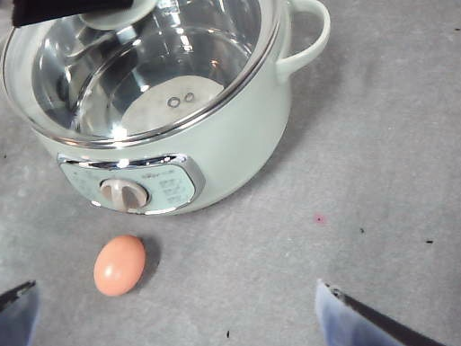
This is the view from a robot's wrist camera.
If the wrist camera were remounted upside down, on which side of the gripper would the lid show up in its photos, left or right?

right

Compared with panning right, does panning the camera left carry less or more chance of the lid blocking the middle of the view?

more

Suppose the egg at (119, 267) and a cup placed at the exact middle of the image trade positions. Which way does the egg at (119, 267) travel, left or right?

right

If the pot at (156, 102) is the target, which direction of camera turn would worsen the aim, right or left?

right

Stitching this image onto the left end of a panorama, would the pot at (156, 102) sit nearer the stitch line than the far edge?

no

